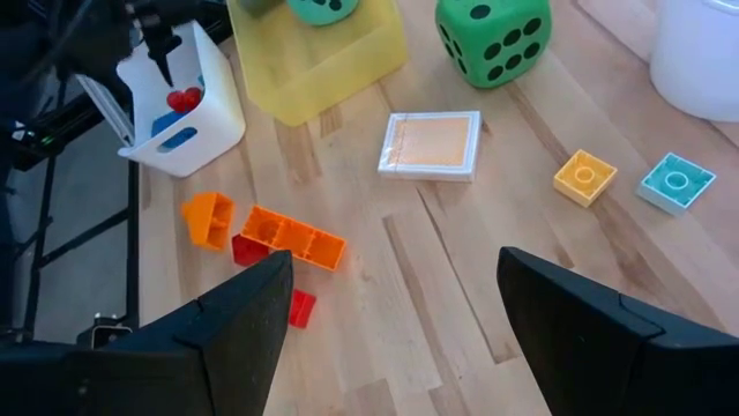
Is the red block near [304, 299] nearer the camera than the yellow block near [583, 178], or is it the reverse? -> The yellow block
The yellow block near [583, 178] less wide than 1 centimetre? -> No
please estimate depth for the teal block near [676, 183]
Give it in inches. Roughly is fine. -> 11 inches
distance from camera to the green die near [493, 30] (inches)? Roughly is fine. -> 12 inches
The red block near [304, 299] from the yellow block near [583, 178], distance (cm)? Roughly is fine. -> 26 centimetres
